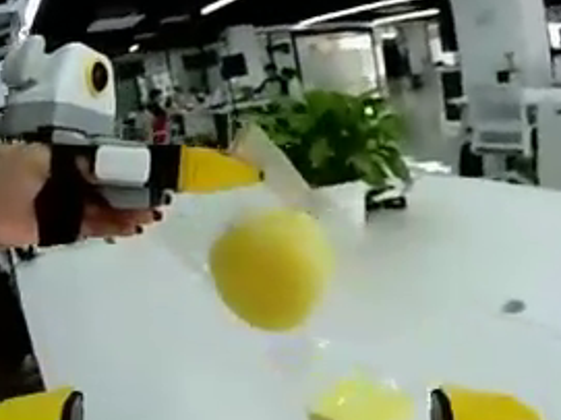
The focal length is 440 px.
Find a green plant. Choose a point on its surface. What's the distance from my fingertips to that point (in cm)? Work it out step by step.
Where the fingertips would meet: pixel (291, 382), depth ≈ 12.8 cm
Green plant: pixel (338, 137), depth ≈ 85.6 cm
Forward = object depth − fingertip depth = 85.6 − 12.8 = 72.8 cm
Right of the fingertips ≈ 15.4 cm
Down from the fingertips ≈ -18.8 cm
Total distance = √(forward² + right² + down²) = √(72.8² + 15.4² + (-18.8)²) = 76.7 cm
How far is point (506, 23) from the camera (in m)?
4.55
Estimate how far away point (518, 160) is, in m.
2.94
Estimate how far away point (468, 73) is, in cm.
509.2
